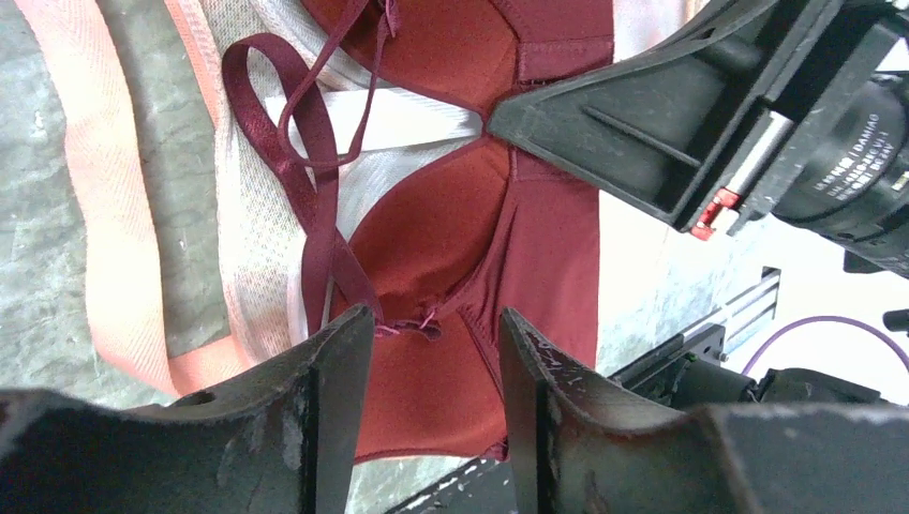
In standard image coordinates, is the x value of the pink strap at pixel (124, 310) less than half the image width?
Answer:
yes
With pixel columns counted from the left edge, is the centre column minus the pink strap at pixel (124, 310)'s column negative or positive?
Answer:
positive
